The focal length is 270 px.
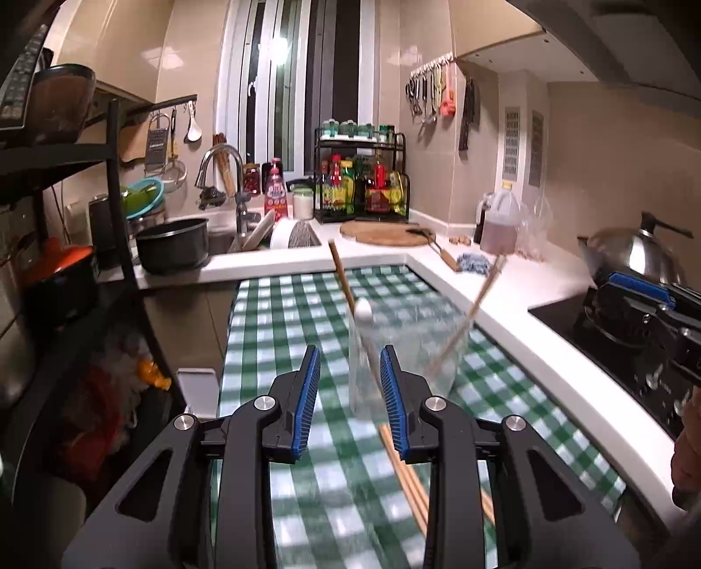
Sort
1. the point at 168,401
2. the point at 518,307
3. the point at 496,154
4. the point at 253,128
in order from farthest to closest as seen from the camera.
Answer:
the point at 253,128, the point at 496,154, the point at 168,401, the point at 518,307

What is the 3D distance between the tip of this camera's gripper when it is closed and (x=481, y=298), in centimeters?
20.6

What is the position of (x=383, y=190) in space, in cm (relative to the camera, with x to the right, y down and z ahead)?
(13.8, -40.7, 110.9)

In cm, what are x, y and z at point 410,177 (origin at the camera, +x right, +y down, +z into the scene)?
(26.3, -47.9, 112.1)

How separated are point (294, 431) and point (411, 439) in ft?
0.11

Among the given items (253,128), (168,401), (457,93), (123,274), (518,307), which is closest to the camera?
(518,307)

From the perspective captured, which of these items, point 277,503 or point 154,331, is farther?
point 154,331

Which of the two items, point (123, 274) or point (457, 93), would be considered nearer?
point (123, 274)

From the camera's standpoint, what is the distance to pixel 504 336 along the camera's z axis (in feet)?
1.39

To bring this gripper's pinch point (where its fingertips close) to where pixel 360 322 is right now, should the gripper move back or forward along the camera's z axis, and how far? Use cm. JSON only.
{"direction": "forward", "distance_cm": 12.3}

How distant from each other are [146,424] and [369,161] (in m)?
1.32

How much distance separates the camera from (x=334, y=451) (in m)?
0.28

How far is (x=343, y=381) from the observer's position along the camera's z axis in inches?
15.30

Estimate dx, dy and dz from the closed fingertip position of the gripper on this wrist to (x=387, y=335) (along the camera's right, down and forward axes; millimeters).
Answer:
(35, 14, 128)

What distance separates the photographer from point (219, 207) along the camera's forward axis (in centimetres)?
98.2

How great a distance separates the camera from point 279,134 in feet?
3.71

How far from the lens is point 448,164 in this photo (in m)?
0.86

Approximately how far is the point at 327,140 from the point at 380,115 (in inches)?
14.24

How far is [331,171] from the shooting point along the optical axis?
1.05m

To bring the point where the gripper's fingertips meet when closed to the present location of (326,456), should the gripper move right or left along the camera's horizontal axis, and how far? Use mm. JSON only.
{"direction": "left", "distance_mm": 29}

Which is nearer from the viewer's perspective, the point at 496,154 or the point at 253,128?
the point at 496,154

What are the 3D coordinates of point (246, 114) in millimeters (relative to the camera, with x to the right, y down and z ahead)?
(-511, -834, 1054)

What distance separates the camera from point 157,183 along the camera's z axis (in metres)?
0.89

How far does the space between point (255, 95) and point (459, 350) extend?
1365mm

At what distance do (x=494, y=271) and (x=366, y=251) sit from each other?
0.55 m

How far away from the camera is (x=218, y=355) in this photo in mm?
767

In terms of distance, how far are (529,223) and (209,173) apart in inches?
51.14
